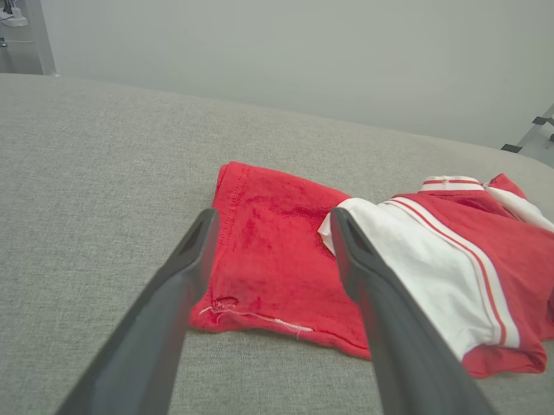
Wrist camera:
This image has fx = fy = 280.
<question>Of the point at x=122, y=109 and the garment seen at x=274, y=260, which one is farther from the camera? Reply in plain English.</question>
<answer>It would be the point at x=122, y=109.</answer>
<question>How far is the point at x=229, y=117 from the garment seen at x=274, y=260? Reply in plain English.</question>
<answer>That's roughly 22.8 cm.</answer>
<question>How far is the point at x=230, y=379 located from the point at x=520, y=119? Reply in plain English.</question>
<answer>Roughly 93.0 cm in a straight line.</answer>
<question>Distance from the point at x=122, y=109 to the point at x=20, y=344? Reply in plain English.</question>
<answer>It's about 25.4 cm.</answer>
<question>For this image, is the point at x=143, y=320 less than 10 cm away from the camera? (Y/N)</question>
<answer>Y</answer>
<question>distance camera the point at x=20, y=344
Reply in plain English.</question>
<answer>It's roughly 13.8 cm from the lens.</answer>
